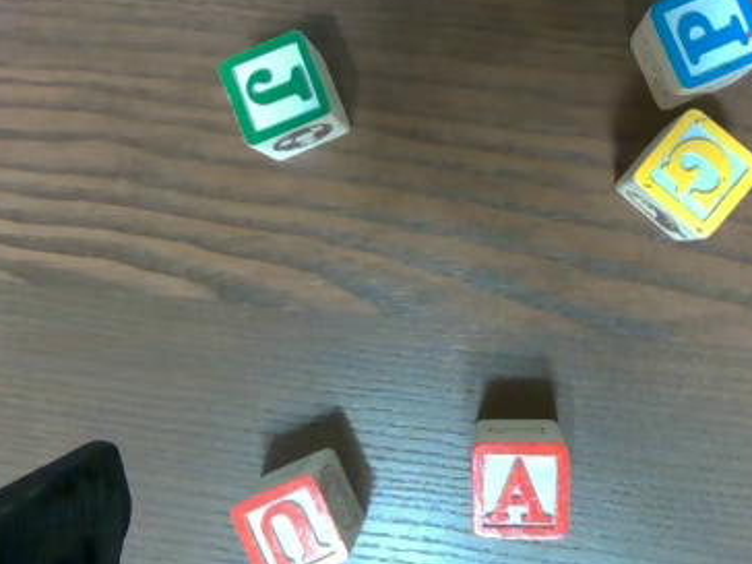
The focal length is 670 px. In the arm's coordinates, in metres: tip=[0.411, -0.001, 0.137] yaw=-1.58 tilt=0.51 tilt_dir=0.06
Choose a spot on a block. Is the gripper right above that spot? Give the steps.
Block: at (693, 178)
Going straight down, the gripper lands at: (460, 360)
Gap right in the picture: about 0.072 m
Gap up in the picture: about 0.061 m
Picture right, in the arm's axes = (cos(yaw), sin(yaw)) = (cos(-1.58), sin(-1.58)) = (-0.009, -1.000)
Picture up, in the arm's axes = (-sin(yaw), cos(yaw)) = (1.000, -0.009)
Move = gap right * picture right + gap up * picture up = 0.072 * (-0.009, -1.000) + 0.061 * (1.000, -0.009) = (0.060, -0.073) m
Goal = tip + move = (0.411, -0.001) + (0.060, -0.073) = (0.471, -0.074) m
Distance to move = sqrt(0.060^2 + (-0.073)^2) = 0.094 m
Lined up (within 0.02 m)? 0.094 >= 0.02, so no
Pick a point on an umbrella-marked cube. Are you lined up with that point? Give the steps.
Umbrella-marked cube: at (701, 40)
Going straight down, the gripper lands at: (460, 360)
Gap right in the picture: about 0.075 m
Gap up in the picture: about 0.104 m
Picture right, in the arm's axes = (cos(yaw), sin(yaw)) = (cos(-1.58), sin(-1.58)) = (-0.009, -1.000)
Picture up, in the arm's axes = (-sin(yaw), cos(yaw)) = (1.000, -0.009)
Move = gap right * picture right + gap up * picture up = 0.075 * (-0.009, -1.000) + 0.104 * (1.000, -0.009) = (0.103, -0.076) m
Goal = tip + move = (0.411, -0.001) + (0.103, -0.076) = (0.514, -0.077) m
Distance to move = sqrt(0.103^2 + (-0.076)^2) = 0.128 m
Lined up (within 0.02 m)? 0.128 >= 0.02, so no
